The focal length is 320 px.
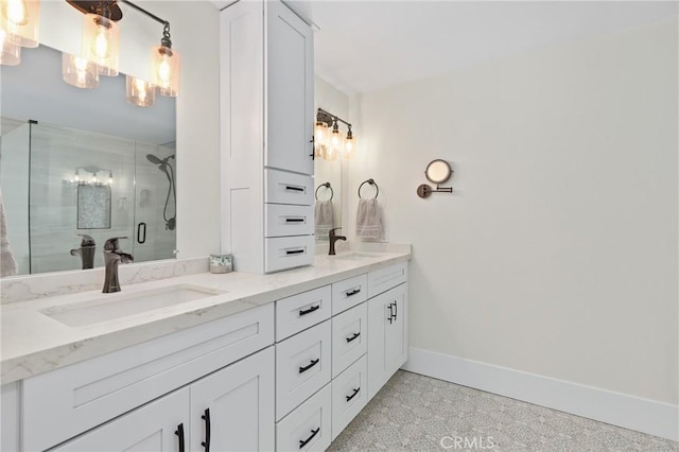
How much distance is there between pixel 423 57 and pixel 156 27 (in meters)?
1.65

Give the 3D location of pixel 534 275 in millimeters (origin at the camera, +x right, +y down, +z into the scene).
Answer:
(1313, 333, 2180)

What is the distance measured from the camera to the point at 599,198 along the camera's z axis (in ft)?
6.53

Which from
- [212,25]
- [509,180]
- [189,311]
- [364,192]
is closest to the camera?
[189,311]

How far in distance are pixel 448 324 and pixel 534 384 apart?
25.3 inches

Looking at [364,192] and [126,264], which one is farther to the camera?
[364,192]

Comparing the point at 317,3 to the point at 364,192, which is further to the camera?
the point at 364,192

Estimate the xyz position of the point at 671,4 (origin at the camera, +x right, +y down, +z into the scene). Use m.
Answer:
(1.75, -1.17, 1.71)

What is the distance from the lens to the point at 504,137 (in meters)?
2.26

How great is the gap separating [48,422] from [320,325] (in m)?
0.98

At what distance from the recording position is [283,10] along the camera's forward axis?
5.58 feet

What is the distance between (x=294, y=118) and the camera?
1808 mm

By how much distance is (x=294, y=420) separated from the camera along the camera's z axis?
4.33 feet

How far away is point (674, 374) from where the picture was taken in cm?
182

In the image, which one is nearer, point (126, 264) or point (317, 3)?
point (126, 264)

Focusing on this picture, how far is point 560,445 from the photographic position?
175 cm

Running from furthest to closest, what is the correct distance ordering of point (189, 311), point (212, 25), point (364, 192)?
point (364, 192) > point (212, 25) > point (189, 311)

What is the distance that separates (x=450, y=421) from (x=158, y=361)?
5.76 feet

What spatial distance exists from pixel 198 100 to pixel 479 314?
227 cm

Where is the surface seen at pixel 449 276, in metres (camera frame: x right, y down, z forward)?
(0.84, 0.38, 2.46)

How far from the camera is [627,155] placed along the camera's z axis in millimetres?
1922

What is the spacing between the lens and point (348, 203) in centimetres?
289

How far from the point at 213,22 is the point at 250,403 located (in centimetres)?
182
